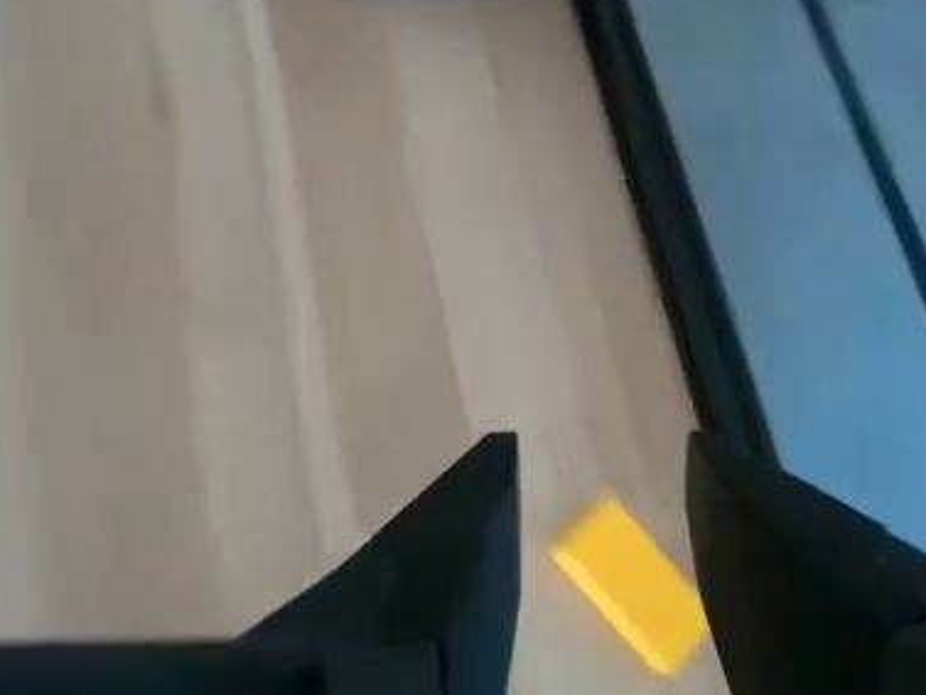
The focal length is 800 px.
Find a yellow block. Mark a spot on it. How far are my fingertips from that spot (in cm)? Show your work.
Where the fingertips would meet: pixel (618, 480), depth ≈ 10.9 cm
Yellow block: pixel (612, 556), depth ≈ 29.0 cm
Forward = object depth - fingertip depth = 29.0 - 10.9 = 18.1 cm
Right of the fingertips ≈ 1.6 cm
Down from the fingertips ≈ 5.9 cm
Straight-line distance = √(forward² + right² + down²) = √(18.1² + 1.6² + 5.9²) = 19.1 cm
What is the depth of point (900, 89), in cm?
184.2
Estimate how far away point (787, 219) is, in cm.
157.6
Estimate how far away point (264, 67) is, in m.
0.319
